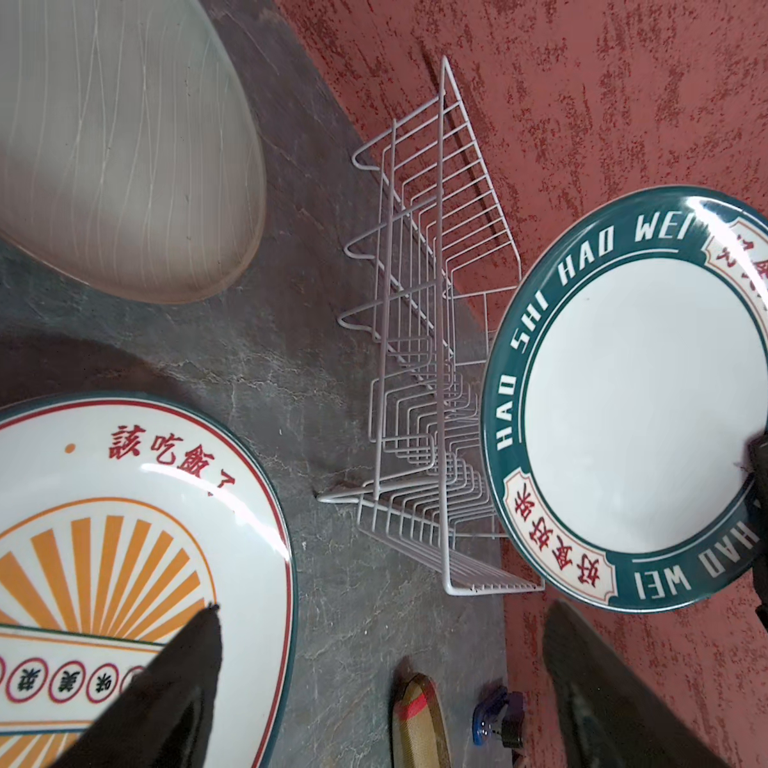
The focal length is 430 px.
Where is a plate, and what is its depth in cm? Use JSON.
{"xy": [664, 350], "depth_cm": 20.7}
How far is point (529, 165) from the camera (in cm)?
56.2
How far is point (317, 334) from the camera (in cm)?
37.1
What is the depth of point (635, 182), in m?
0.582
